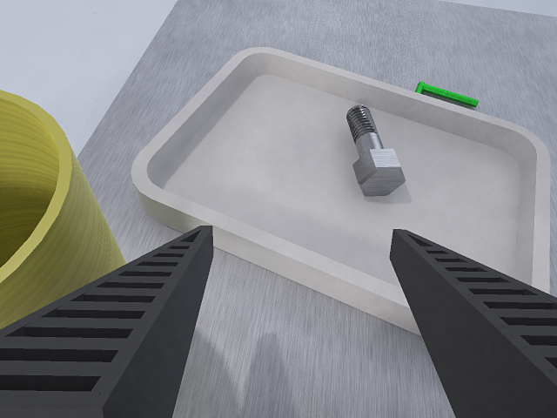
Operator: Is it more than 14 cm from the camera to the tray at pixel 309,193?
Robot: Yes.
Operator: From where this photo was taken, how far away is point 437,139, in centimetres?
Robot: Approximately 27 cm.
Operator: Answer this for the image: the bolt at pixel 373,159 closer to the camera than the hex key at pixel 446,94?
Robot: Yes.
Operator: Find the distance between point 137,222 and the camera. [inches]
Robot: Approximately 8 in.
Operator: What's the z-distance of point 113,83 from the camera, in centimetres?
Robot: Approximately 29 cm.
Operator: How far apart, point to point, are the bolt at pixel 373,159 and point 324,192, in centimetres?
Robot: Approximately 3 cm.
